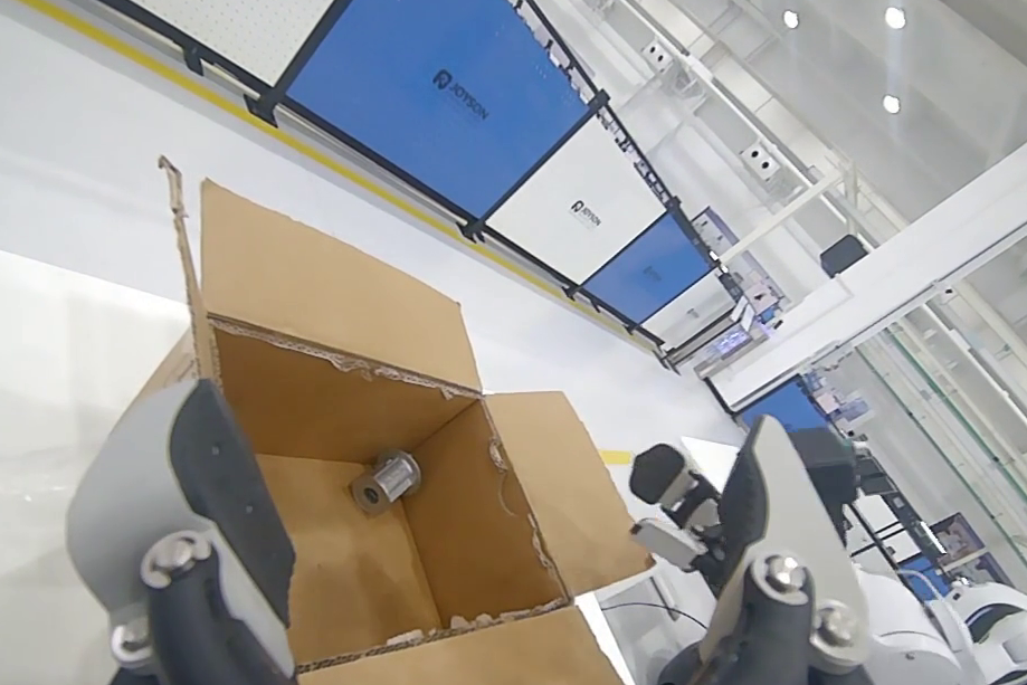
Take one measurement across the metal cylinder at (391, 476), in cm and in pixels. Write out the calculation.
True size ≈ 7.5 cm
Edge pixels: (356, 501), (415, 460)
Size in the image = √((415 − 356)² + (501 − 460)²) = 72 px
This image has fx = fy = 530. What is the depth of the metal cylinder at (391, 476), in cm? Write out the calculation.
Depth = focal length × true size ÷ size in the image = 530 × 7.5 ÷ 72 = 55.2 cm
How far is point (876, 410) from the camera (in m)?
5.945
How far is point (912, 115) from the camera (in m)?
5.186
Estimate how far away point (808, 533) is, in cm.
9.2
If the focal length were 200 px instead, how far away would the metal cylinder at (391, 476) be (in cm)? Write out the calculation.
Depth = focal length × true size ÷ size in the image = 200 × 7.5 ÷ 72 = 20.8 cm
